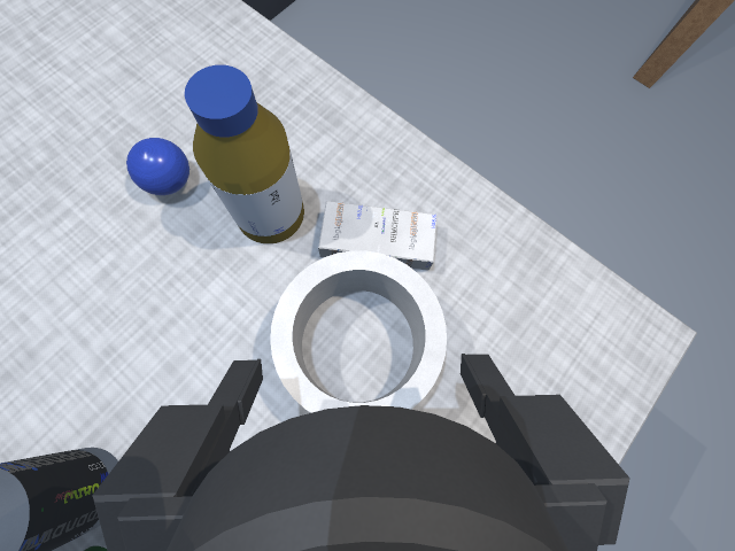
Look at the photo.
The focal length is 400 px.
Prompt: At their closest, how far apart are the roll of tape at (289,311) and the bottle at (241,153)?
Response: approx. 4.2 centimetres

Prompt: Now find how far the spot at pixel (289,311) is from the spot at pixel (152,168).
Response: approx. 14.0 centimetres

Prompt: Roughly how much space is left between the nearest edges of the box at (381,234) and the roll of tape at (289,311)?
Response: approx. 0.9 centimetres

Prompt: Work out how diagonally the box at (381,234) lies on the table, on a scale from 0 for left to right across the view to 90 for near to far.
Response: approx. 7°

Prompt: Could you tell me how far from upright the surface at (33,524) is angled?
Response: approx. 0°

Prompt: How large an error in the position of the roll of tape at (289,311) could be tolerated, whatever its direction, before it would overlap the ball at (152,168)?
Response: approx. 11.8 centimetres

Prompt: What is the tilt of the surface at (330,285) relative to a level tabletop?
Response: approx. 90°

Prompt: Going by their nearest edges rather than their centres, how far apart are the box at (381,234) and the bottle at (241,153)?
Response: approx. 1.7 centimetres

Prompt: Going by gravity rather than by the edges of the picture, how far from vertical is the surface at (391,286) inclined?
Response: approx. 0°

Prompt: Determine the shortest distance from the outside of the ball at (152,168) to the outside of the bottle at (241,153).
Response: approx. 3.5 centimetres

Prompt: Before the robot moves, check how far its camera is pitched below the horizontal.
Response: approx. 73°

